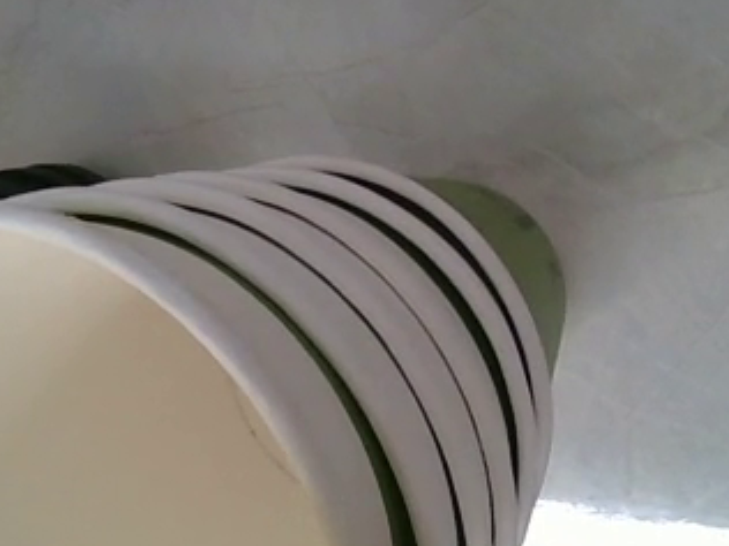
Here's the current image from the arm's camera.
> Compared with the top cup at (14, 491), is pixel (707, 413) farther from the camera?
yes
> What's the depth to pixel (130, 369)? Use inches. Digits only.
6.5
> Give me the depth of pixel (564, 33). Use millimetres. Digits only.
244
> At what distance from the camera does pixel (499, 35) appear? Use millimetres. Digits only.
252
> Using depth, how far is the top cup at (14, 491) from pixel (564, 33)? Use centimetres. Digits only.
17.8
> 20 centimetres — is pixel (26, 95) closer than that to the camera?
no
